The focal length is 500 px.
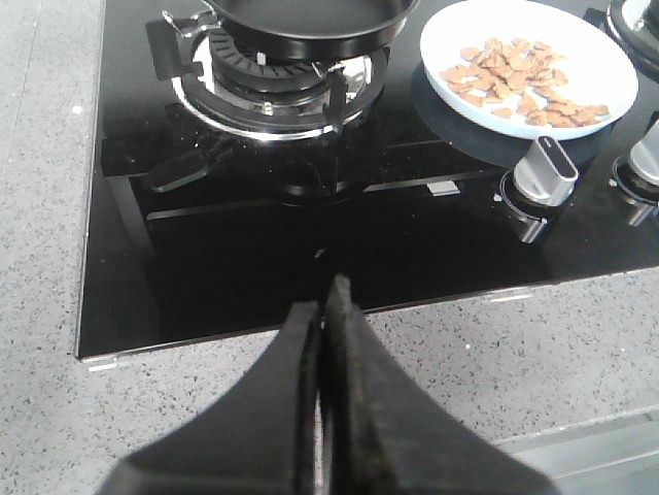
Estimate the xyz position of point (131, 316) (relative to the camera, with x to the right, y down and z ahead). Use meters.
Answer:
(-0.116, 0.053, 0.297)

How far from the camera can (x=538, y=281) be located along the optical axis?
1.077 ft

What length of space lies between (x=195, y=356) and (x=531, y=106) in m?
0.33

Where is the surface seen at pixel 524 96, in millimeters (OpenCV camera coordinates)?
(165, -109, 433)

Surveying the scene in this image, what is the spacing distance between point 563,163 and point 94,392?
12.57 inches

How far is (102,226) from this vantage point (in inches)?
13.15

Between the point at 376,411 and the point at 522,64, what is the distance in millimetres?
452

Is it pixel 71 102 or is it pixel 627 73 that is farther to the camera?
pixel 627 73

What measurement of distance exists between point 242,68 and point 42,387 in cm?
25.2

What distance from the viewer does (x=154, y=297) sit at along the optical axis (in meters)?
0.30

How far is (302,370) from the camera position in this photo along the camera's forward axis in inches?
3.48

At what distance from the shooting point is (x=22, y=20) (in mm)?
471

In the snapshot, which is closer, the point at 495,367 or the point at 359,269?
the point at 495,367

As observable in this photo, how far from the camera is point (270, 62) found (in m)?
0.40

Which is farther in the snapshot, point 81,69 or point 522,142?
point 81,69

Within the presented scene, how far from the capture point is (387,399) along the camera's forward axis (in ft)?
0.25

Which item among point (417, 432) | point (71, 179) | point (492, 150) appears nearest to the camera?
point (417, 432)

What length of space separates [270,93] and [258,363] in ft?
1.08

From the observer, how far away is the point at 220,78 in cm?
40.3

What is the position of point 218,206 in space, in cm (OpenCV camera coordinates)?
(-7.7, -1.2, 35.0)

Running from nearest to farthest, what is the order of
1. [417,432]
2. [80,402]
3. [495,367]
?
[417,432] < [80,402] < [495,367]

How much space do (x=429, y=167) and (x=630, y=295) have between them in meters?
0.16

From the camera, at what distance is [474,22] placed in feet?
1.63
